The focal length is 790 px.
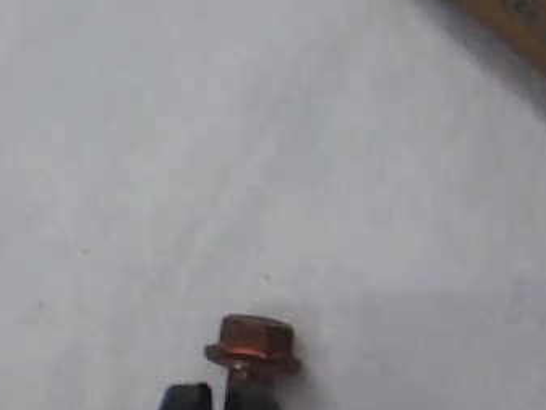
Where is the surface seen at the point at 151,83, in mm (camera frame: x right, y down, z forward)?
(-29, -29, 186)

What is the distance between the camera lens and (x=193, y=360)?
0.179 m

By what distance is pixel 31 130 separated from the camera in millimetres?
188

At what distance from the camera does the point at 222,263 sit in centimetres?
18.1

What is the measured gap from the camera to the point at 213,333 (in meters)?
0.180

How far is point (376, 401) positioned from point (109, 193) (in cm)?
7.6

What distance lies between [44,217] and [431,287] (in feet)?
0.295

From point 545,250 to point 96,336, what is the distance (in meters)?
0.101

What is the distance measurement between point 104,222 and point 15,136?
3.1 cm

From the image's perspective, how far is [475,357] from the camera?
174mm

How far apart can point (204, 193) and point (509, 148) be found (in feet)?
0.222

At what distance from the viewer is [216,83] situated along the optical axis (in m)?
0.185

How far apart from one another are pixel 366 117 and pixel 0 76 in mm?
88

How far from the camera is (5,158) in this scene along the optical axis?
0.615 feet

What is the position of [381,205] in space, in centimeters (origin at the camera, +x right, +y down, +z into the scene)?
(2.4, 0.0, 17.9)

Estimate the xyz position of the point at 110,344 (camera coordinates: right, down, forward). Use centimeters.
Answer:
(-3.7, 3.2, 18.1)

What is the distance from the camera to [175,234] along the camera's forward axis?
18.2cm

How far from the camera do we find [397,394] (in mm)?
175
